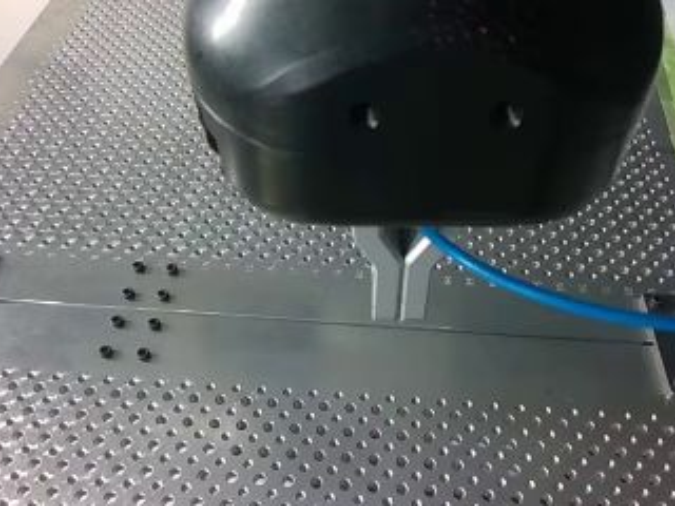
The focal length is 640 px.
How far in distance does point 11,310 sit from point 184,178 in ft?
0.678

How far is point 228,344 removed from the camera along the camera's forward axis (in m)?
0.524

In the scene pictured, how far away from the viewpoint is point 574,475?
45.2 cm

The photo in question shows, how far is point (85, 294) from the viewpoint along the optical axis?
1.831ft

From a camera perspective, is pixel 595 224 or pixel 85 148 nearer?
pixel 595 224

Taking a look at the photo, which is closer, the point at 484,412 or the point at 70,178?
the point at 484,412

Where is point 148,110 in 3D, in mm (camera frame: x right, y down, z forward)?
(-213, -161, 738)

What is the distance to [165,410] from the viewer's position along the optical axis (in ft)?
1.587

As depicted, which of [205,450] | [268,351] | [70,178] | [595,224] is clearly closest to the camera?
[205,450]

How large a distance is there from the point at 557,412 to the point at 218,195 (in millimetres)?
376

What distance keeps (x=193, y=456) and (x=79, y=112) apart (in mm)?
448

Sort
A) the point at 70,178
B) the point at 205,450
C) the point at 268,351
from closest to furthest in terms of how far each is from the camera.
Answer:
the point at 205,450, the point at 268,351, the point at 70,178

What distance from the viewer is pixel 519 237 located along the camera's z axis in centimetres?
60.9

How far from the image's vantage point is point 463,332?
0.535 meters

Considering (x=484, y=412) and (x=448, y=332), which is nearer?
(x=484, y=412)

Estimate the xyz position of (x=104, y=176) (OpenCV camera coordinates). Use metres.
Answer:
(-0.237, -0.078, 0.662)

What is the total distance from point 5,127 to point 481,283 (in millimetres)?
536

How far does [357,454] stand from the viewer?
1.507 feet

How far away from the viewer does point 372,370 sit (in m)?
0.508

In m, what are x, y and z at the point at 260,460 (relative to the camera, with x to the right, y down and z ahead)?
(-0.055, 0.149, 0.457)

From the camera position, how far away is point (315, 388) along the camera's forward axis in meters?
0.497

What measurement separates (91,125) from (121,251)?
20.1 centimetres

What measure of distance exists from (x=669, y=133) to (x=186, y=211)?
534 millimetres
